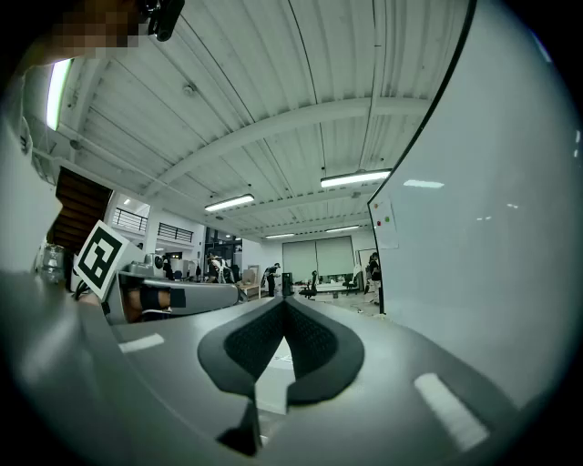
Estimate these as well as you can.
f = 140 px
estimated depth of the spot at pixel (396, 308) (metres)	0.57
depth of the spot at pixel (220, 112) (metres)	1.18
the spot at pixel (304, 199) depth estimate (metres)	3.21
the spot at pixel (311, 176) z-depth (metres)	2.51
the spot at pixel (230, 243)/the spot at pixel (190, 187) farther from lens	spot at pixel (230, 243)
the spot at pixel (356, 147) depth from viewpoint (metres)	1.82
